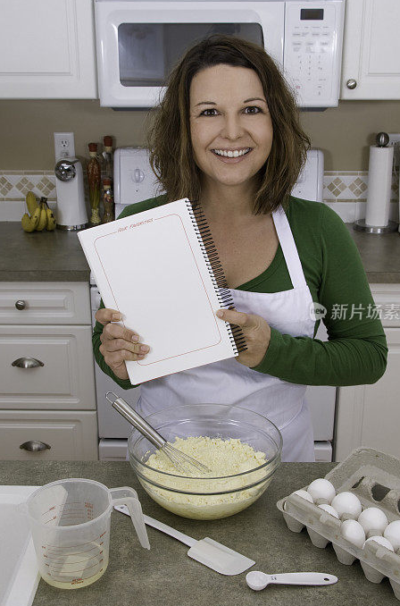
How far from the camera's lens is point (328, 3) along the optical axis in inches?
84.6

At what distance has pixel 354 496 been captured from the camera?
35.8 inches

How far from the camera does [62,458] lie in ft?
7.89

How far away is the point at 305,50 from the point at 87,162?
965 mm

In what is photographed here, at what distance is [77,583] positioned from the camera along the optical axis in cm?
84

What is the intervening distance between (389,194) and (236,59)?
144 centimetres

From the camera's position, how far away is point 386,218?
2546mm

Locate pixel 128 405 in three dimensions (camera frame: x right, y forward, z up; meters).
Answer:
(-0.10, 0.98, -0.15)

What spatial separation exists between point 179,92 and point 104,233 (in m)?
0.40

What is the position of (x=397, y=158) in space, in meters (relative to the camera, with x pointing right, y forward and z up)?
(0.77, 2.63, 0.56)

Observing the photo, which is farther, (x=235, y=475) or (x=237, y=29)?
(x=237, y=29)

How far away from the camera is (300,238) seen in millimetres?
1358

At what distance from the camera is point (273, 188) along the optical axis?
135 centimetres

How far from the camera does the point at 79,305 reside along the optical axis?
86.2 inches

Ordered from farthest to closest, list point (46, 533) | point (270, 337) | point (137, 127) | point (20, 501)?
1. point (137, 127)
2. point (270, 337)
3. point (20, 501)
4. point (46, 533)

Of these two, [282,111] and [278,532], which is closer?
[278,532]

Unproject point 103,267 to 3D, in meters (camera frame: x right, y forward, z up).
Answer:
(-0.15, 1.07, 0.06)

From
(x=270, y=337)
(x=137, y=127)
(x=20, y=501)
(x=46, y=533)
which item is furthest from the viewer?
(x=137, y=127)

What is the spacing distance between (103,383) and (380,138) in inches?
53.6

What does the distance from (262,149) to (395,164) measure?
1526 mm

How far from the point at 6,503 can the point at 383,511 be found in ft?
1.80

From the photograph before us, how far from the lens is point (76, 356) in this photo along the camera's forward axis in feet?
7.36

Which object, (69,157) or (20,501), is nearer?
(20,501)
